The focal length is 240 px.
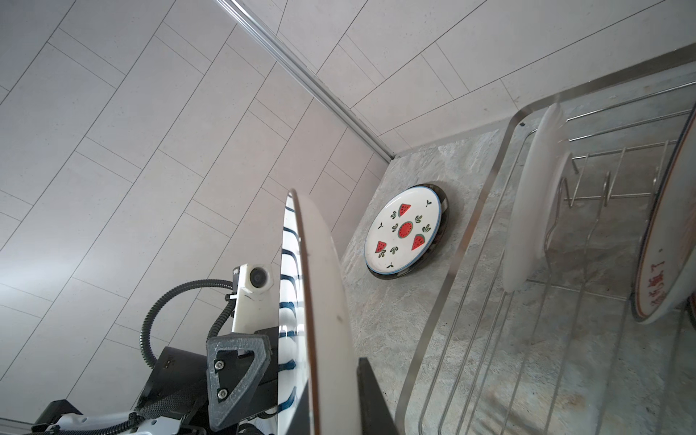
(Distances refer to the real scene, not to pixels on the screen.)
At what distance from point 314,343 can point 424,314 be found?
39.7cm

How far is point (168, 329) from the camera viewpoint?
0.64 meters

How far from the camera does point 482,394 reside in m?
0.30

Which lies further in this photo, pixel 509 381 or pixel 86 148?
pixel 86 148

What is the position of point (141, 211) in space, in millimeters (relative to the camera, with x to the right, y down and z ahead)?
(-473, -55, 598)

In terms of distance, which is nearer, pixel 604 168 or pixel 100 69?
pixel 604 168

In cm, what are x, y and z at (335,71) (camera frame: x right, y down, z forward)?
(0.0, -40.8, 65.4)

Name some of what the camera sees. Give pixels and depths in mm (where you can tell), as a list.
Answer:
- dish rack (457, 264)
- watermelon plate (404, 229): 532 mm
- plain white plate (531, 218): 206 mm

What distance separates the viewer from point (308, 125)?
2.422 feet

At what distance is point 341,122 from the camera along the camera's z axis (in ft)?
2.56

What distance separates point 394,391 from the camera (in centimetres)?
39.2

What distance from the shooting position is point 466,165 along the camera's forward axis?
0.51 m

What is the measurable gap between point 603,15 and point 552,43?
0.05 metres

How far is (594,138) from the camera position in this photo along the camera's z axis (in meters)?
0.34

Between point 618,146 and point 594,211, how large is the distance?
0.09m

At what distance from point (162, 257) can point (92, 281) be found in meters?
0.15

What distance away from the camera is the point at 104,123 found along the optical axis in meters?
0.56
